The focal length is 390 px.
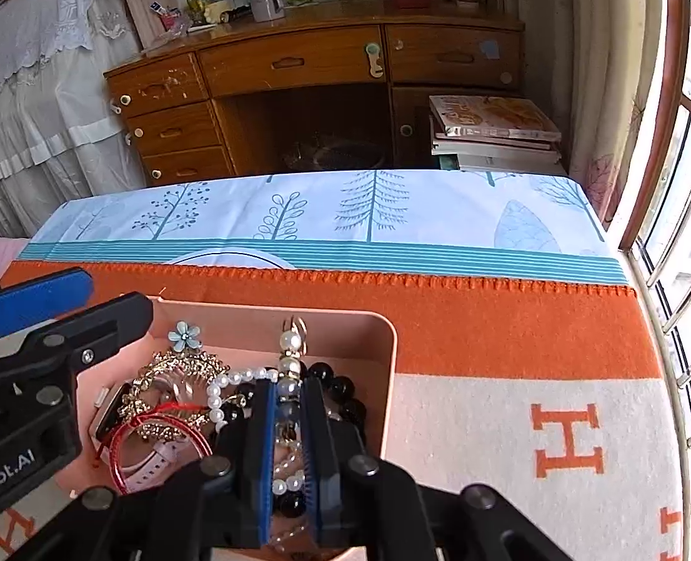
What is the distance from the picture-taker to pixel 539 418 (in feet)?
0.620

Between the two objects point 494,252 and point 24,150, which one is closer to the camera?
point 494,252

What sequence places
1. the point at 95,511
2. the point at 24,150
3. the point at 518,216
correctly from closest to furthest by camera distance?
the point at 95,511
the point at 518,216
the point at 24,150

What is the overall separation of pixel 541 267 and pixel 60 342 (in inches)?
11.59

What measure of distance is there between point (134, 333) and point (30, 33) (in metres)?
1.499

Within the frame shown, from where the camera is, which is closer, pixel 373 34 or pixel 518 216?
pixel 518 216

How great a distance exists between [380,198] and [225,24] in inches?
43.73

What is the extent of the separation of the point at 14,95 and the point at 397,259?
1.492 meters

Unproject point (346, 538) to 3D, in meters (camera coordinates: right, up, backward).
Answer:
(0.002, -0.053, -0.067)

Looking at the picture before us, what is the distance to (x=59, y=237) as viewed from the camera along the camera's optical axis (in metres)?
0.378

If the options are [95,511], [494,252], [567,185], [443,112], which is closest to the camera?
[95,511]

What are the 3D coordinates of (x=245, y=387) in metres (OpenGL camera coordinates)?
(-0.054, -0.059, -0.199)

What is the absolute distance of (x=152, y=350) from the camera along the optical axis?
0.236m

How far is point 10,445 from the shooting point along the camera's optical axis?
48mm

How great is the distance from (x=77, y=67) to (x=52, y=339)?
131.1cm

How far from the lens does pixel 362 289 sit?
26.7 cm

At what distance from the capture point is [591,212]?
305mm

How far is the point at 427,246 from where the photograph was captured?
292 millimetres

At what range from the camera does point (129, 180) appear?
1200 millimetres

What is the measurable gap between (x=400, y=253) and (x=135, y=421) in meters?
0.215

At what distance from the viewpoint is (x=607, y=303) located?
0.766 ft

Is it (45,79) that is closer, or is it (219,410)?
(219,410)

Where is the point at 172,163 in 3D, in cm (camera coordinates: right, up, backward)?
(-55.7, 39.0, -112.0)
